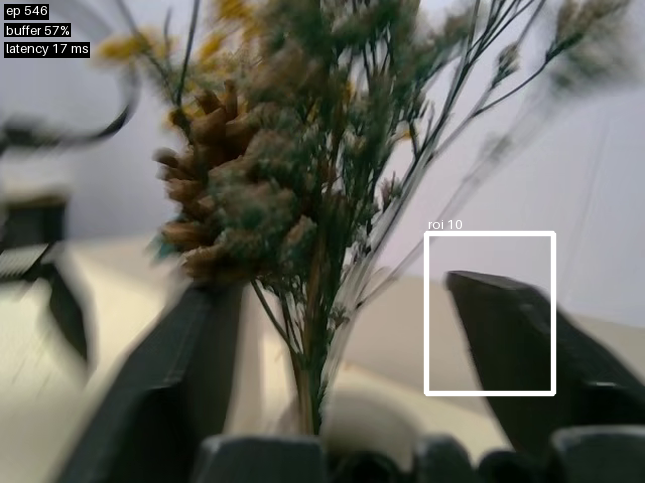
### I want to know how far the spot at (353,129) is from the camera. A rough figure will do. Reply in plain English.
Maybe 97 mm.

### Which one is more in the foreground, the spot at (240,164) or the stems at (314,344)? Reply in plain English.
That's the spot at (240,164).

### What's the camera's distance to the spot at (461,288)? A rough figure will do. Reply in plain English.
Close to 103 mm.

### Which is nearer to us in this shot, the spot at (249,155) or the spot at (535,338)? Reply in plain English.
Going with the spot at (535,338).

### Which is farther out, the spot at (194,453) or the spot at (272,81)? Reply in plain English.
I'd go with the spot at (272,81).

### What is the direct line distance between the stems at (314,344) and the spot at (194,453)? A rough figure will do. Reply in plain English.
58 mm or so.

